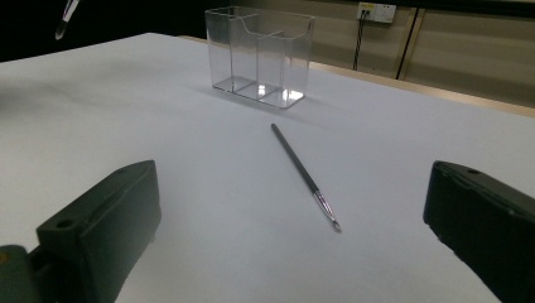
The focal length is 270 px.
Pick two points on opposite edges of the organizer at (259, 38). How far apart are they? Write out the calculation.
Actual size ≈ 13.3 cm
Opposite edges: (208, 50), (308, 63)
Size in pixels = √((308 - 208)² + (63 - 50)²) = 101 px
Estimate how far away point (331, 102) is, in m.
0.36
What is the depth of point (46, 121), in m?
0.30
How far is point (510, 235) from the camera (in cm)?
6.2
